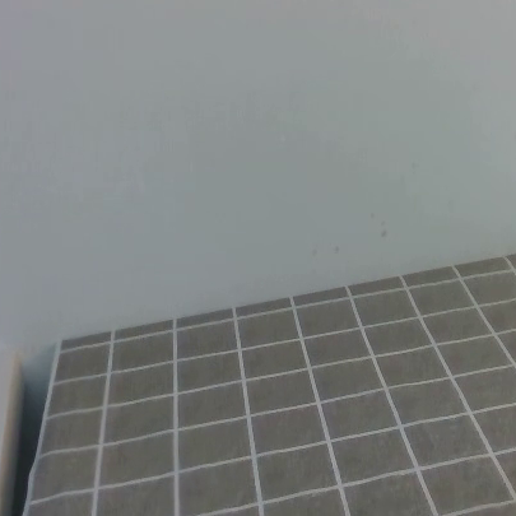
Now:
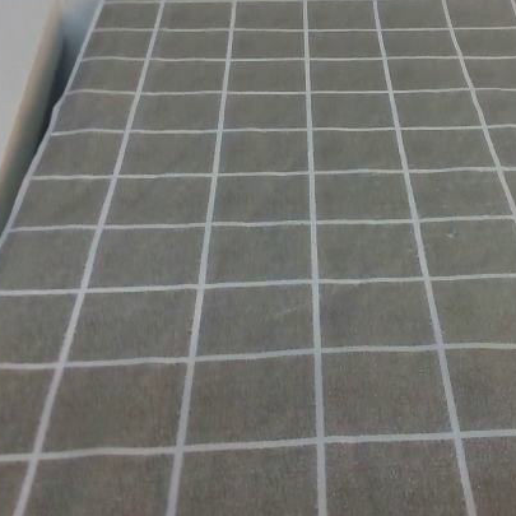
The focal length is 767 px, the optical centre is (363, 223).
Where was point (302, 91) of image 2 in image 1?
[243, 415]
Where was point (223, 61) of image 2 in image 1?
[171, 396]
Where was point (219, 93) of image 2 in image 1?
[171, 432]
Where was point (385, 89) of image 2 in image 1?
[312, 398]
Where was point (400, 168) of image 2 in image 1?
[335, 483]
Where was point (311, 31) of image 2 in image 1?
[244, 349]
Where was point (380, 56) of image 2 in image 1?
[305, 367]
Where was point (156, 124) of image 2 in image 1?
[118, 478]
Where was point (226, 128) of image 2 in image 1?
[181, 466]
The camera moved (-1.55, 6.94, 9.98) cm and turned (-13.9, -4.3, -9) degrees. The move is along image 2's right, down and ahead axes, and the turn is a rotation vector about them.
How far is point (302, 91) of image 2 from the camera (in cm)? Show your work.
Same point in image 1: (243, 415)
Lens distortion: small
With the camera's turn undone = (243, 415) rotated by (13.9, 4.3, 9) degrees = (291, 209)
Disparity in y = 209 - 91 = 118 px
Pixels from centre = 209 - 223 = -14 px
Depth = (focal length * move down - pixels from centre * move ahead) / disparity = (767 * 6.94 - (-14) * 9.98) / 118 = (5322.98 - (-139.72)) / 118 = 5462.7 / 118 = 46.3 cm
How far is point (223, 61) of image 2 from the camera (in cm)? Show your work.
Same point in image 1: (171, 396)
Lens distortion: small
With the camera's turn undone = (171, 396) rotated by (13.9, 4.3, 9) degrees = (225, 180)
Disparity in y = 180 - 61 = 119 px
Pixels from centre = 180 - 223 = -43 px
Depth = (focal length * move down - pixels from centre * move ahead) / disparity = (767 * 6.94 - (-43) * 9.98) / 119 = (5322.98 - (-429.14)) / 119 = 5752.12 / 119 = 48.3 cm
